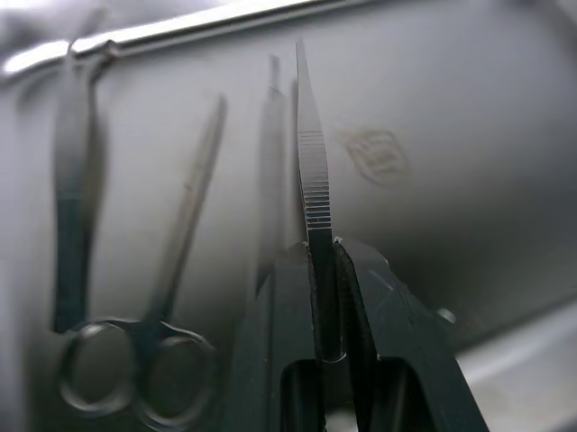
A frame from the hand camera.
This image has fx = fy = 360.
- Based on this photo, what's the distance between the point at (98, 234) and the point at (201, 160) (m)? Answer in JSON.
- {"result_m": 0.042}
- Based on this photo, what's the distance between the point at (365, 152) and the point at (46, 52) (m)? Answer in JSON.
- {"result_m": 0.124}
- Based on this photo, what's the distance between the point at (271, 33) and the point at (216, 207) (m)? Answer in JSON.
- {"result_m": 0.080}
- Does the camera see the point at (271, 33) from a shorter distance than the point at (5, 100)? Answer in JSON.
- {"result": false}
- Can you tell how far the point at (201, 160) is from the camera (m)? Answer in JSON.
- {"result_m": 0.124}
